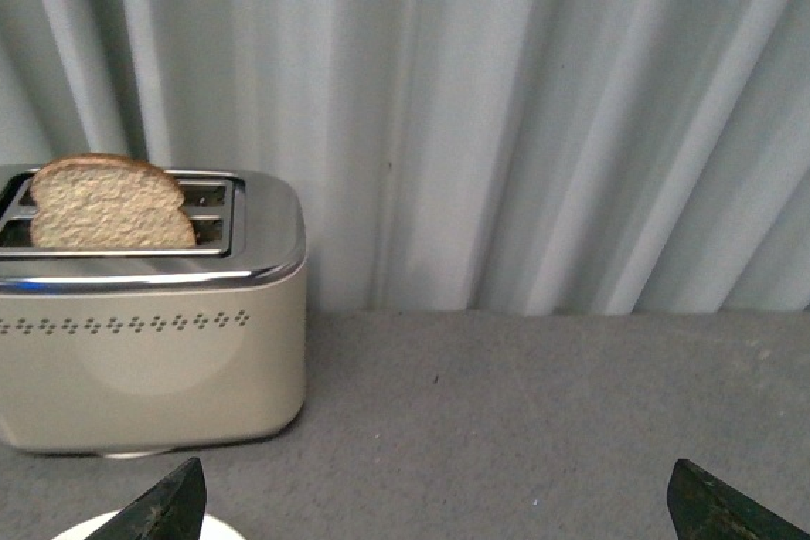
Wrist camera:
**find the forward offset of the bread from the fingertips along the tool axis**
About 0.288 metres along the axis.

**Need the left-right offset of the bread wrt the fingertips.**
It's 0.191 metres to the left.

